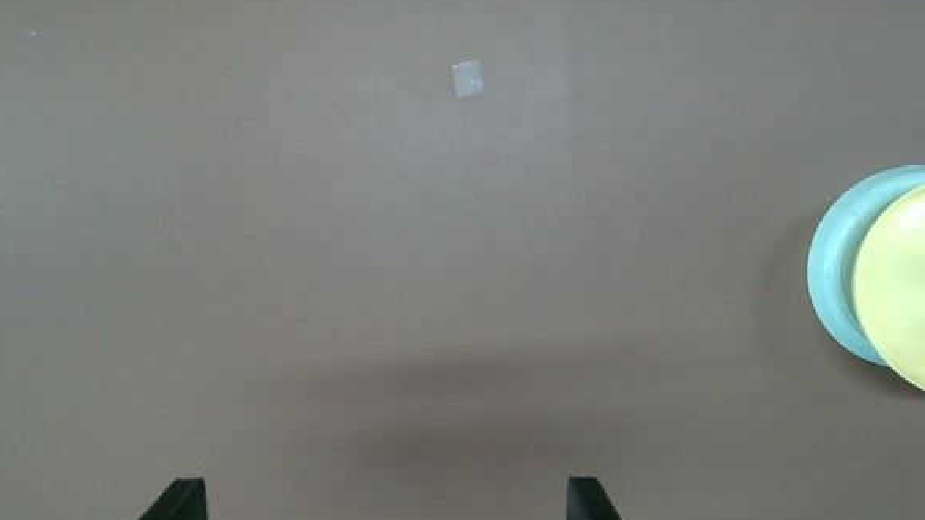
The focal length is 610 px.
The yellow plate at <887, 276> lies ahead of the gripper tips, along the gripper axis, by 25 cm.
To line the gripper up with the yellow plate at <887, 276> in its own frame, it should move 32 cm right and 3 cm up.
